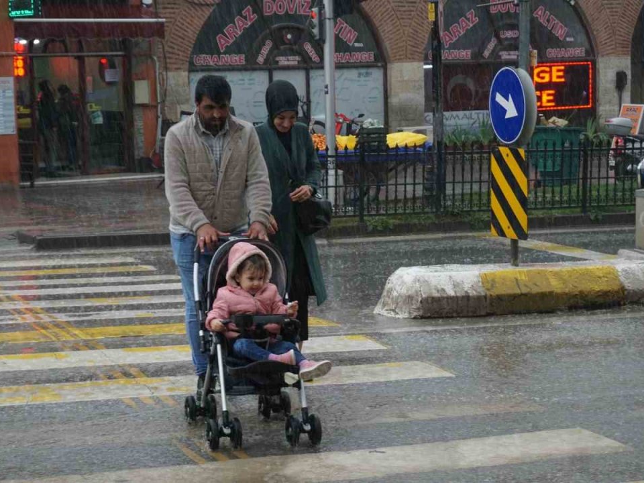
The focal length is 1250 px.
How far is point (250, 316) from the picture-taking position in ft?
19.9

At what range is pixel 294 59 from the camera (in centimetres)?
2852

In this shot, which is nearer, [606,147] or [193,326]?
[193,326]

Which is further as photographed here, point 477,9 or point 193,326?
point 477,9

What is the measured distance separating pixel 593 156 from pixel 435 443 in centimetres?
1194

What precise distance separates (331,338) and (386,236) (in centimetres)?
751

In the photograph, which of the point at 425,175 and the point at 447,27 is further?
the point at 447,27

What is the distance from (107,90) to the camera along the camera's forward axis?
25.8 meters

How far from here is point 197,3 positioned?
27.1 m

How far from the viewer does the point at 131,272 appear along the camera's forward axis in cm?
1305

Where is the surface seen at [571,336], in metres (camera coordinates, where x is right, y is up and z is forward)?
(1.82, -0.69, 9.09)

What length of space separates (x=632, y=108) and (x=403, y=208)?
8.93m

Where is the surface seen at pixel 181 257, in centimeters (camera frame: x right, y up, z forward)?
(-76, -9, 675)

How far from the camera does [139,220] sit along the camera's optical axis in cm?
1745

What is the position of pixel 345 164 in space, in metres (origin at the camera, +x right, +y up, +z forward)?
(0.33, 1.06, 17.19)

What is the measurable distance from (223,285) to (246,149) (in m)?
0.77

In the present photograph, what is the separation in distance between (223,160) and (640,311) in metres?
4.80

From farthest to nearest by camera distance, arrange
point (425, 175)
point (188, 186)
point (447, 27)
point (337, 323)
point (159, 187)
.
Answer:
point (447, 27)
point (159, 187)
point (425, 175)
point (337, 323)
point (188, 186)

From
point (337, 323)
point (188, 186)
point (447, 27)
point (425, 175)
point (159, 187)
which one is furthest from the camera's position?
point (447, 27)

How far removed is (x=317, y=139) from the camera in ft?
67.9

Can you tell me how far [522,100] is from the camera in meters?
10.7

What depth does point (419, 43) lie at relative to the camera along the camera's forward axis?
98.1 feet

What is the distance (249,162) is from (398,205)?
10.7 metres
